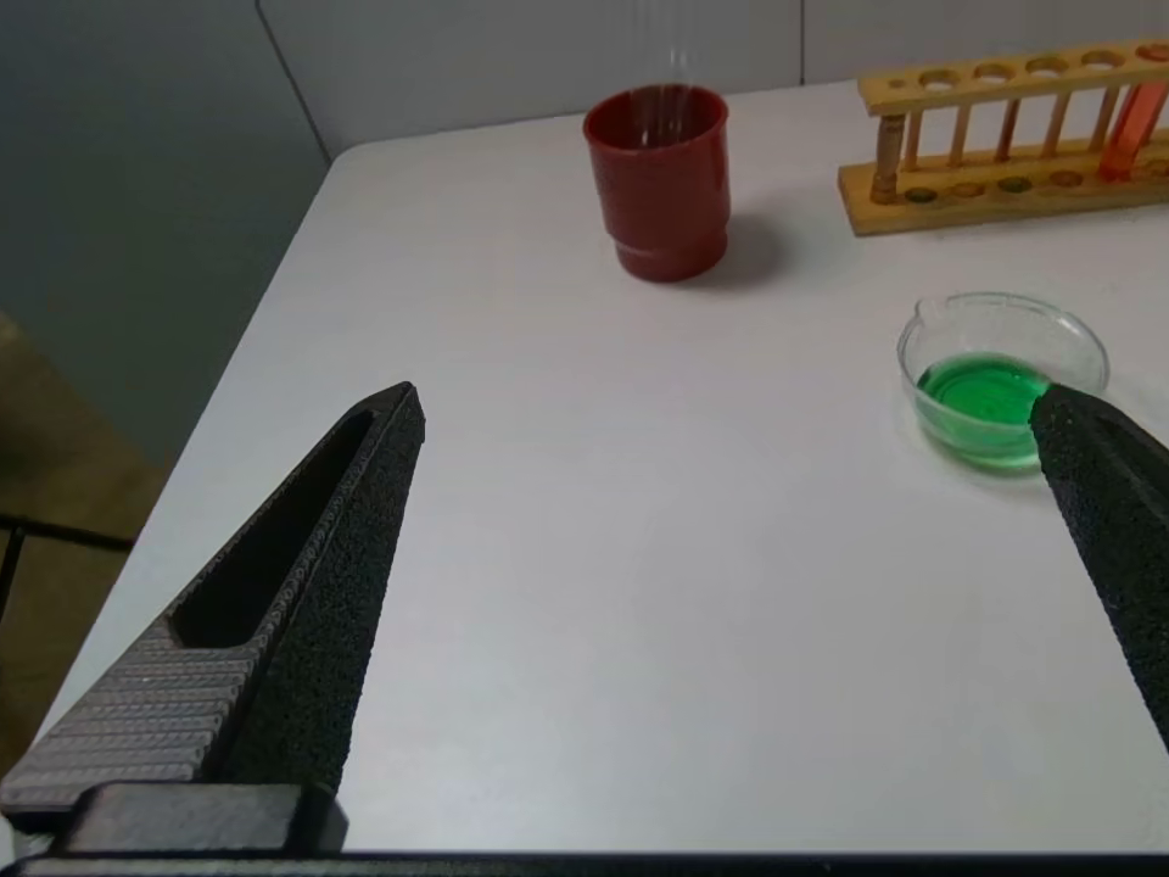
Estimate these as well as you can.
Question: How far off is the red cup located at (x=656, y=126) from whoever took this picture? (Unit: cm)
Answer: 47.6cm

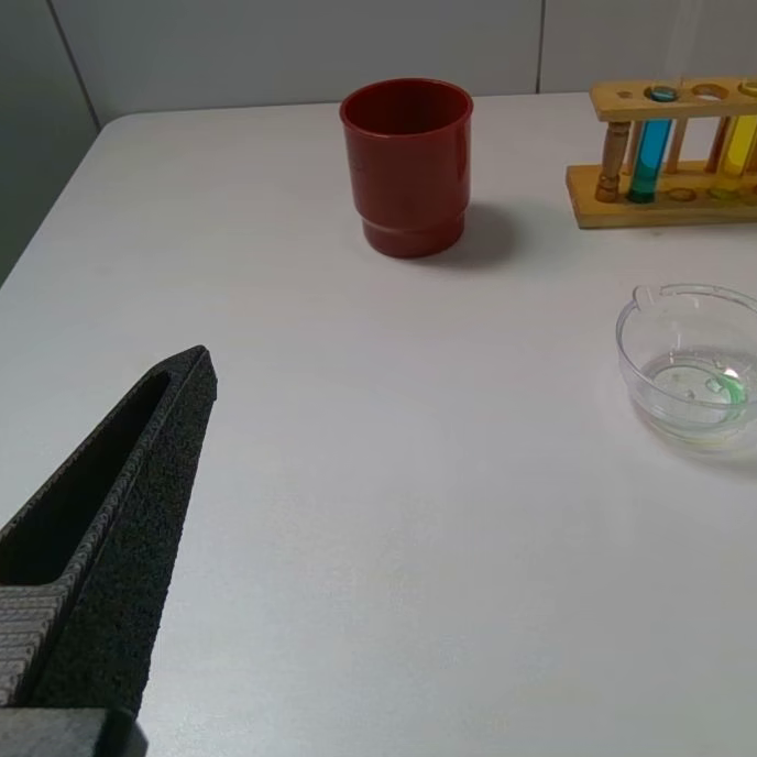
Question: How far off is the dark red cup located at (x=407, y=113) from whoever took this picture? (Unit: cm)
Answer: 47.2cm

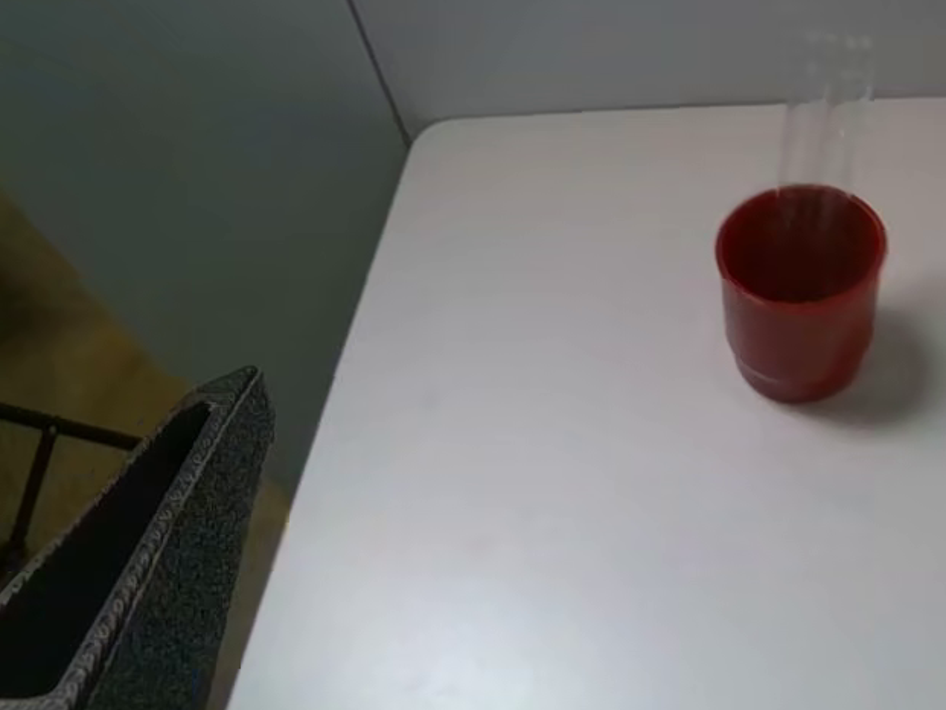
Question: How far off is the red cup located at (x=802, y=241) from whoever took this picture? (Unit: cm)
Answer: 52.3cm

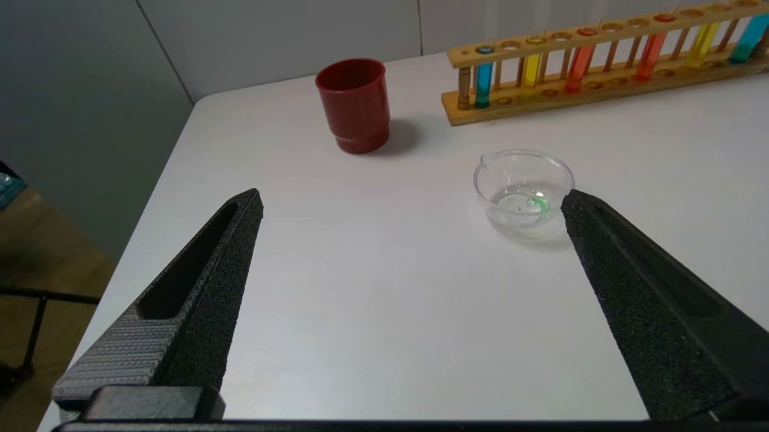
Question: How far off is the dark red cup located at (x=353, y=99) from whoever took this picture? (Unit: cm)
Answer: 42.4cm

